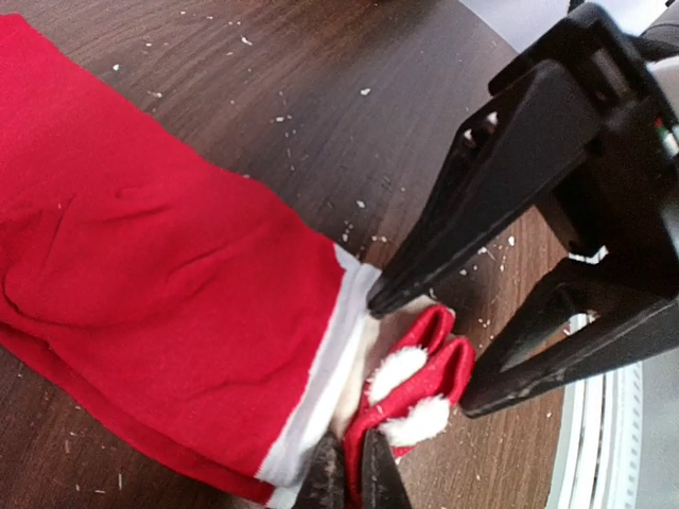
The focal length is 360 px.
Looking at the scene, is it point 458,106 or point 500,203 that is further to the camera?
point 458,106

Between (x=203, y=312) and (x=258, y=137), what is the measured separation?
75mm

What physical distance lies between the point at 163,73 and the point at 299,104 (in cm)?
6.2

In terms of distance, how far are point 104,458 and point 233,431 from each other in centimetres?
3.8

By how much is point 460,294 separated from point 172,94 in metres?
0.15

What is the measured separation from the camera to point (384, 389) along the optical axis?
0.09m

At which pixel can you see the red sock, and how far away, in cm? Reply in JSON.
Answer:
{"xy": [159, 265], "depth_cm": 8.6}

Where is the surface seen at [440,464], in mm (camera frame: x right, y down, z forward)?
(34, 74, 116)

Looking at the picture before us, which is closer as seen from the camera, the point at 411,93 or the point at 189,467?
the point at 189,467

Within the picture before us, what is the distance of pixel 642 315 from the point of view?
0.07 meters

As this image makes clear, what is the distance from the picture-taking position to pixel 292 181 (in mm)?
130

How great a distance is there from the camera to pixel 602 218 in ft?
0.32

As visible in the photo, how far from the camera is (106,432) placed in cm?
7.2

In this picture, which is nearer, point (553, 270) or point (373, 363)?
point (373, 363)

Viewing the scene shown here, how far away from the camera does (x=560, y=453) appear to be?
15.1 cm

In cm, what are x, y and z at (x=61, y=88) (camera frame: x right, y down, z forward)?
(-10.0, -6.1, 8.6)

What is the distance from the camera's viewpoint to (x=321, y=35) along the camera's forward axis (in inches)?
7.10

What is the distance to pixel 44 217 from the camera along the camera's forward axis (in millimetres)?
73
